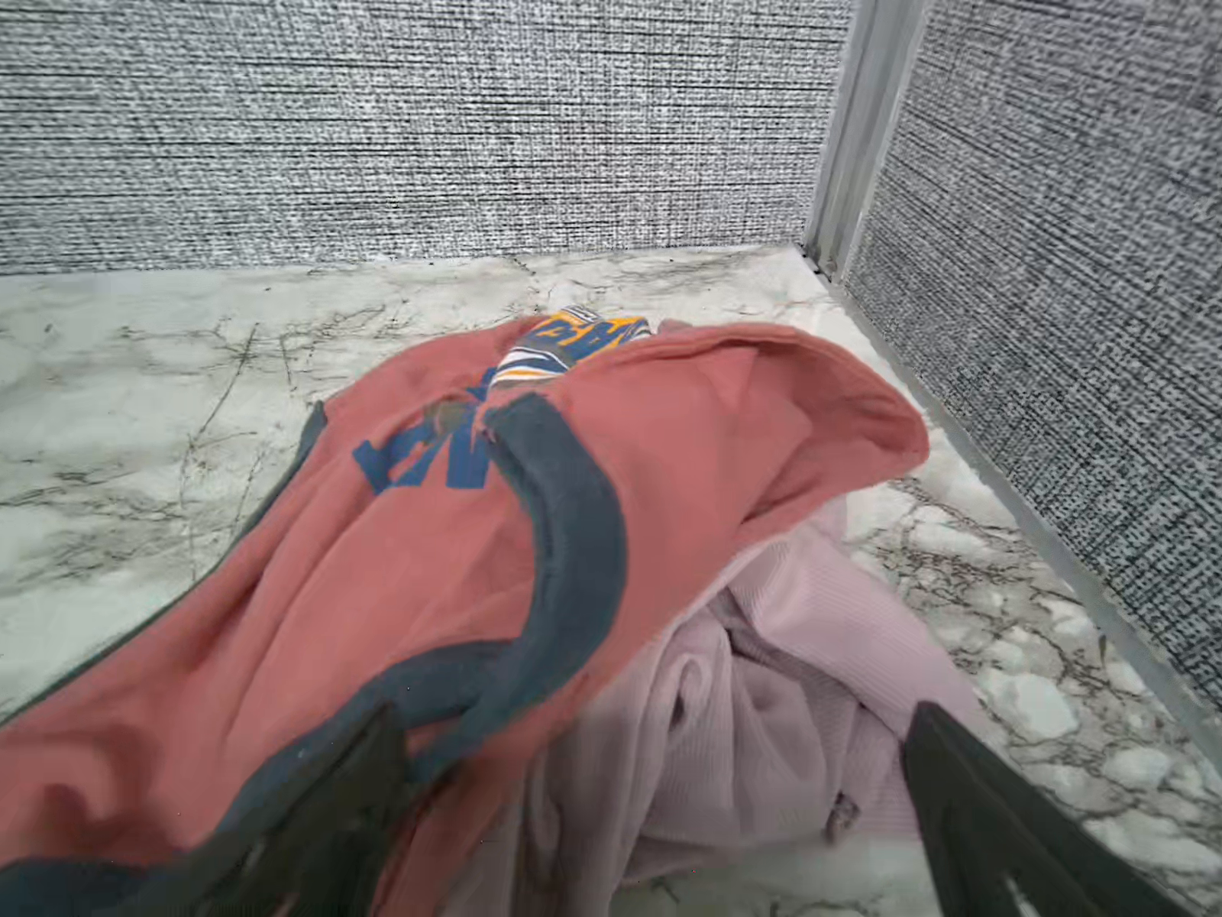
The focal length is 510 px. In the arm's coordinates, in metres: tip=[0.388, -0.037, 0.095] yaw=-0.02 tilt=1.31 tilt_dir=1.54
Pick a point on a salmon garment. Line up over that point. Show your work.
Salmon garment: pixel (302, 635)
Going straight down, the gripper lands at: (646, 807)
Gap right in the picture ≈ -0.085 m
Gap up in the picture ≈ 0.028 m
Picture right, in the arm's axes = (cos(yaw), sin(yaw)) = (cos(-0.02), sin(-0.02)) = (1.000, -0.020)
Picture up, in the arm's axes = (-sin(yaw), cos(yaw)) = (0.020, 1.000)
Move = gap right × picture right + gap up × picture up = -0.085 × (1.000, -0.020) + 0.028 × (0.020, 1.000) = (-0.084, 0.030) m
New position = tip + move = (0.388, -0.037) + (-0.084, 0.030) = (0.304, -0.007) m
Length of the move = √((-0.084)² + 0.030²) = 0.089 m
Lined up already (within 0.02 m)? 0.089 ≥ 0.02, so no
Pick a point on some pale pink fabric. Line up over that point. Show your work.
Pale pink fabric: pixel (803, 659)
Going straight down, the gripper lands at: (646, 807)
Gap right in the picture ≈ 0.047 m
Gap up in the picture ≈ 0.038 m
Picture right, in the arm's axes = (cos(yaw), sin(yaw)) = (cos(-0.02), sin(-0.02)) = (1.000, -0.020)
Picture up, in the arm's axes = (-sin(yaw), cos(yaw)) = (0.020, 1.000)
Move = gap right × picture right + gap up × picture up = 0.047 × (1.000, -0.020) + 0.038 × (0.020, 1.000) = (0.048, 0.037) m
New position = tip + move = (0.388, -0.037) + (0.048, 0.037) = (0.436, 0.000) m
Length of the move = √(0.048² + 0.037²) = 0.061 m
Lined up already (within 0.02 m)? 0.061 ≥ 0.02, so no
